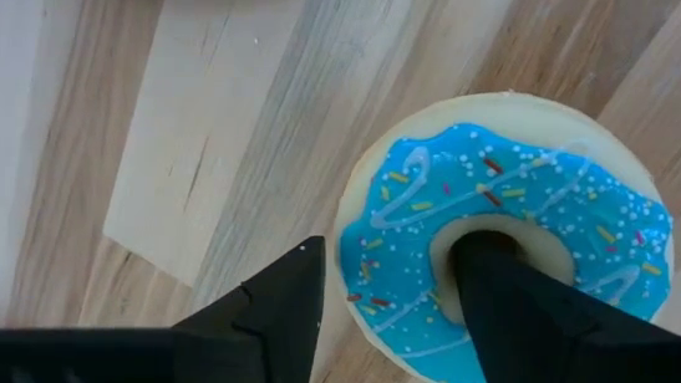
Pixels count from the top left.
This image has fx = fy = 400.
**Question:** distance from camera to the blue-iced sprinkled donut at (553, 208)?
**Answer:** I'd estimate 8.6cm.

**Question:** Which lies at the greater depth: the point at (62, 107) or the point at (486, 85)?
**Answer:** The point at (62, 107) sits farther back.

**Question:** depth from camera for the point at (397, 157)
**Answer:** 9.2cm, roughly.

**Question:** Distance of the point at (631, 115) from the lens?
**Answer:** About 10.1cm.

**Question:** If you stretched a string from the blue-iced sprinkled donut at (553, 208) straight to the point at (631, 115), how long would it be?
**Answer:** Around 4.1cm.

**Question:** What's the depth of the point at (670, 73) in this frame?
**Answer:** It's about 9.6cm away.

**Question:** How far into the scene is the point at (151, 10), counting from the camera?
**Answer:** I'd say 12.8cm.

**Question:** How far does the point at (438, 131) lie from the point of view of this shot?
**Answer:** Around 9.0cm.

